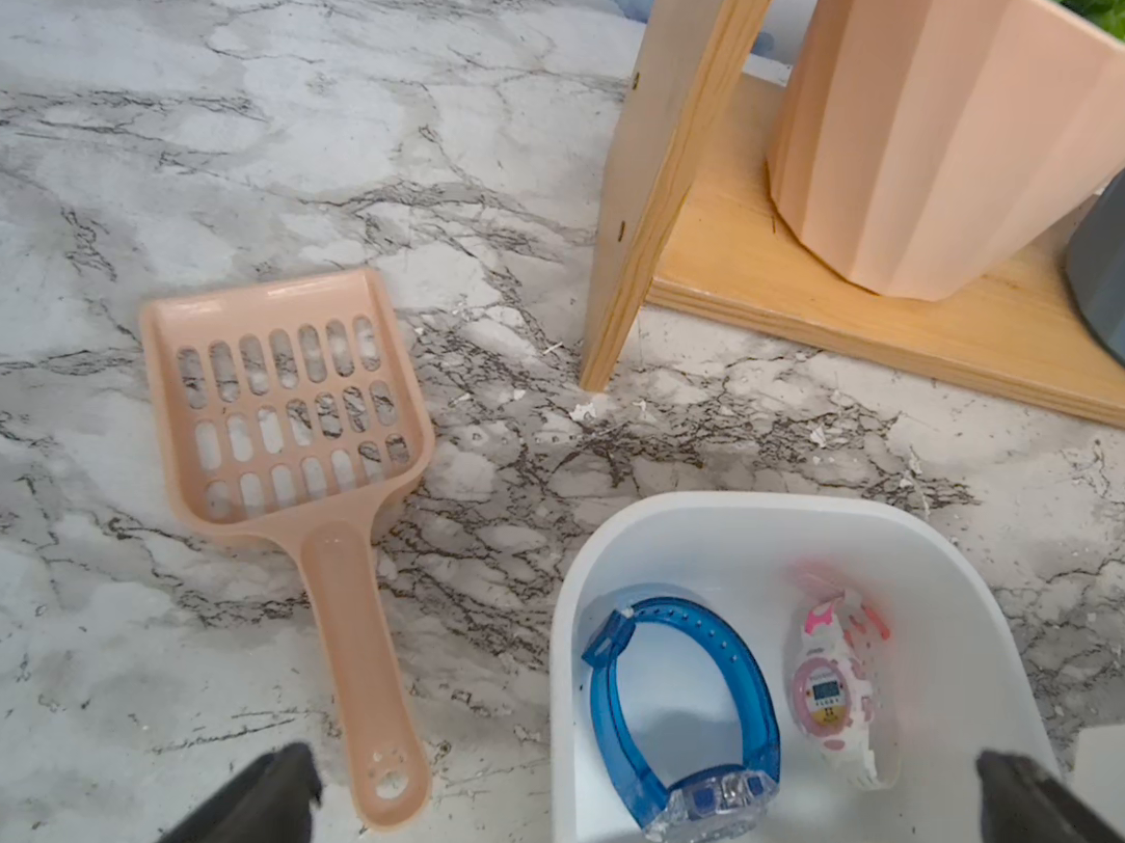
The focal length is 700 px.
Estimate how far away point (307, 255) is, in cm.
32.0
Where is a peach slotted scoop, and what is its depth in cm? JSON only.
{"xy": [288, 398], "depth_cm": 28.1}
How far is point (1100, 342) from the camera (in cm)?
33.2
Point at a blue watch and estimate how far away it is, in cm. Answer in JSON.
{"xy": [710, 805], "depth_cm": 21.5}
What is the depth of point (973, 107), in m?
0.215
